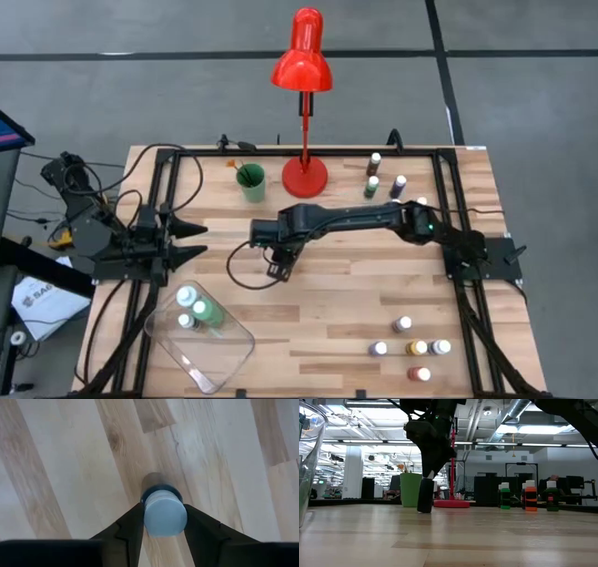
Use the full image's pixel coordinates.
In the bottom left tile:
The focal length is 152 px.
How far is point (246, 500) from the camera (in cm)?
19.2
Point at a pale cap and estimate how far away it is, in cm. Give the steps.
Location: (163, 514)
Edge pixels: (144, 513), (186, 513)
Apparent span = 186 − 144 = 42 px
Real span ≈ 2.5 cm
Distance = focal length × real span ÷ apparent span = 152 × 2.5 ÷ 42 = 9.0 cm
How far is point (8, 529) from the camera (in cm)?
19.9
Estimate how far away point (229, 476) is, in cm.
18.8
